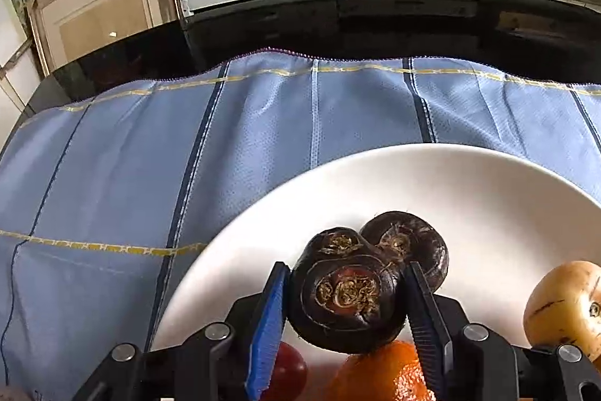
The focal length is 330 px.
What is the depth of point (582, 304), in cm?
9.4
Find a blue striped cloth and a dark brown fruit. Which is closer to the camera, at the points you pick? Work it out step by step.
Blue striped cloth: pixel (108, 191), depth: about 19.9 cm
Dark brown fruit: pixel (403, 237), depth: about 14.2 cm
Comparison: 14.2 < 19.9
Closer: dark brown fruit
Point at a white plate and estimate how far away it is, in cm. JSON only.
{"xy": [509, 220], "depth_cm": 15.8}
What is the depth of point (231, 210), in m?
0.18
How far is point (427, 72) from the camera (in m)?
0.25
